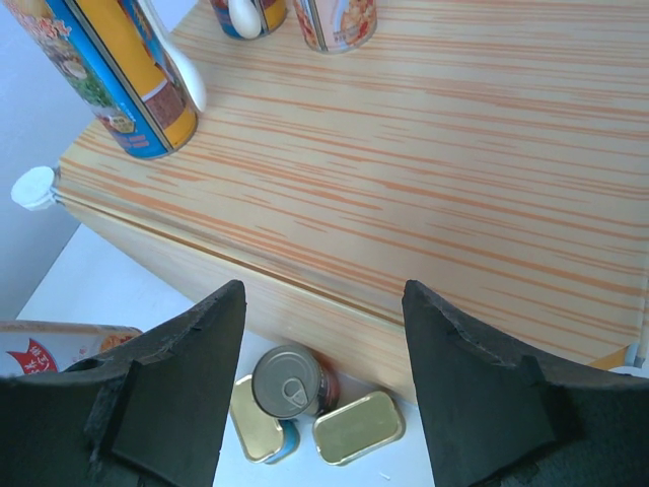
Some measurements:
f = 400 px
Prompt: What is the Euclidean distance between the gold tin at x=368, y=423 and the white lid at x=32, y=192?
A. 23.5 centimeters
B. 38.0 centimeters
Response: B

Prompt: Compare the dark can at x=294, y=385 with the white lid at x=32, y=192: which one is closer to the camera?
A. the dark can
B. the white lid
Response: B

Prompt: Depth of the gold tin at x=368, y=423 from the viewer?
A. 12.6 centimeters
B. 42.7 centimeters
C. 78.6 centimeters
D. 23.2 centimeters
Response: B

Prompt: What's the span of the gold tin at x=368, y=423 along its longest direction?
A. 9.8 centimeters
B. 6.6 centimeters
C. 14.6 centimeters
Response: A

